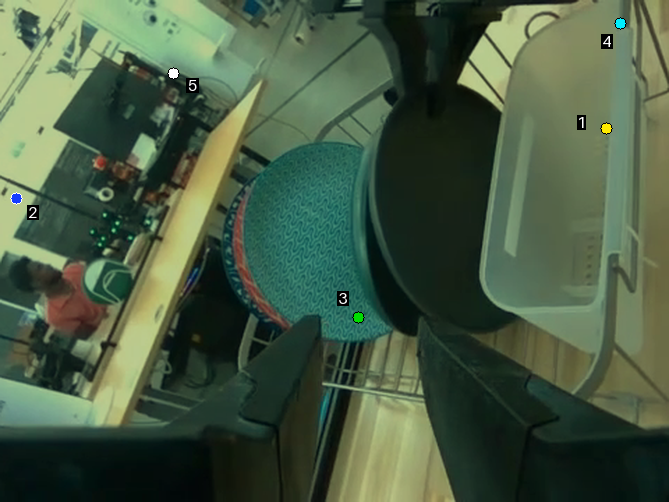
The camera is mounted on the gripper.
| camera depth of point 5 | 276.7 cm. |
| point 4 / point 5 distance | 293.3 cm. |
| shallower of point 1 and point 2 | Point 1. |
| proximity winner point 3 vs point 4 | Point 4. |
